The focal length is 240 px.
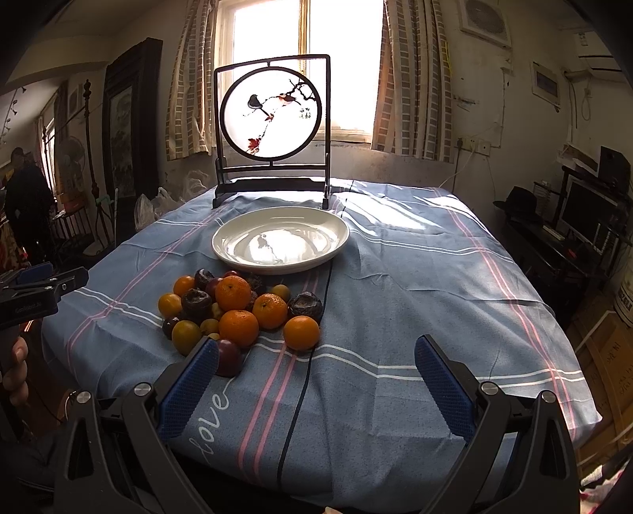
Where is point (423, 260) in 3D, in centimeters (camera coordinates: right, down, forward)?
(19.4, -1.7, 42.1)

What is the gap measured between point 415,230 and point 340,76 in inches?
44.26

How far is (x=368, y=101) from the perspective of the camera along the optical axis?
1.101 meters

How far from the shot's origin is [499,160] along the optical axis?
1.042 meters

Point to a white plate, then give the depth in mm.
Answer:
(281,241), 464 mm

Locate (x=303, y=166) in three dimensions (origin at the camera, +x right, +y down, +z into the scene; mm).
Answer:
(-44, -301, 669)

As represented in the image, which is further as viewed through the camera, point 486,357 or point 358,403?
point 486,357

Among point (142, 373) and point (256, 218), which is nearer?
point (142, 373)

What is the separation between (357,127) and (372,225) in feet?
3.115

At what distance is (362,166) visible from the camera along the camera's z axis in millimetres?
1277

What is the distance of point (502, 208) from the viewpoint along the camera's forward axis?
1.027 metres

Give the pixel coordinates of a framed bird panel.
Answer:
(272, 131)

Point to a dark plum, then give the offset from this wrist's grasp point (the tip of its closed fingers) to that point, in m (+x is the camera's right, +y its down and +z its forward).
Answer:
(228, 357), offset (-0.087, 0.048, 0.083)

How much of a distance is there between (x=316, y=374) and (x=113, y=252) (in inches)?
22.09

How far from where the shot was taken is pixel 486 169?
1.089m

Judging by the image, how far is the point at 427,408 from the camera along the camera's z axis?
0.180 metres

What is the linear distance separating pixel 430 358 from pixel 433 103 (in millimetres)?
1265

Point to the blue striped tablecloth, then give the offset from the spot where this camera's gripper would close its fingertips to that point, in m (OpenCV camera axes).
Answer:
(415, 277), offset (0.157, -0.024, 0.244)

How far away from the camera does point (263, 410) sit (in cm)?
18.3

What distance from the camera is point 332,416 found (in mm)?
177

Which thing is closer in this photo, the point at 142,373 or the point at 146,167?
the point at 142,373
